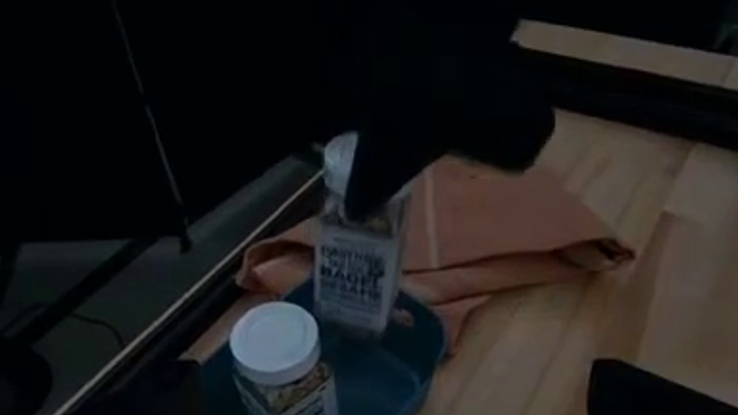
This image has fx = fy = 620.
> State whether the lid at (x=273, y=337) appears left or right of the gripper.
The lid at (x=273, y=337)? left.
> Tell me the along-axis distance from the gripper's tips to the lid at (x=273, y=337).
189 mm or so.
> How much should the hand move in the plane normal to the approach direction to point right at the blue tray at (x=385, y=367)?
Move 17 mm right and 143 mm down.
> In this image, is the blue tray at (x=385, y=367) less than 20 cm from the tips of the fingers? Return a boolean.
false
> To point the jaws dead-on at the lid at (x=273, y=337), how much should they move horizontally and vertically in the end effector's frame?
The gripper should go 46 mm left and 76 mm down.
